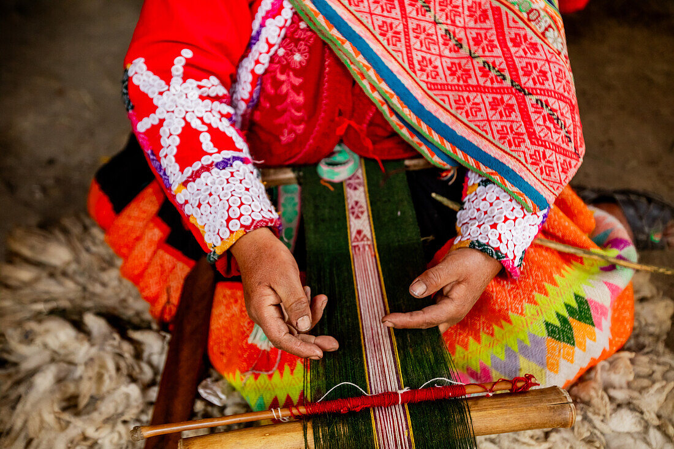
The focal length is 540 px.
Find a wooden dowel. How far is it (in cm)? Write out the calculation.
Position in the image: (271, 415)
Edge pixels: (132, 434), (522, 383)
Span in the image = sqrt((522 - 132)^2 + (434 - 383)^2) = 393 px
True span ≈ 46.0 cm
Distance = focal length * true span / span in the image = 540 * 46.0 / 393 = 63.2 cm
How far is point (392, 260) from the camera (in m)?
0.793
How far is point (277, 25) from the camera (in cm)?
74.3
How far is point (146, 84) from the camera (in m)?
0.725
